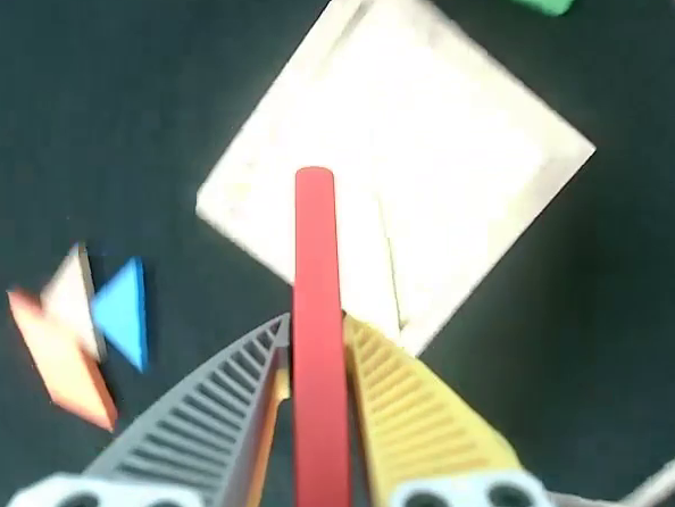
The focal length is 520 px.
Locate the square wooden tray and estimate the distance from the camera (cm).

(x=514, y=131), 22 centimetres

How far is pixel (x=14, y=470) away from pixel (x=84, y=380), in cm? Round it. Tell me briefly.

Straight line: 8 centimetres.

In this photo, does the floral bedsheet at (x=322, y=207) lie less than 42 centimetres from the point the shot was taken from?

I'd need a view that shows the floral bedsheet, and this one doesn't.

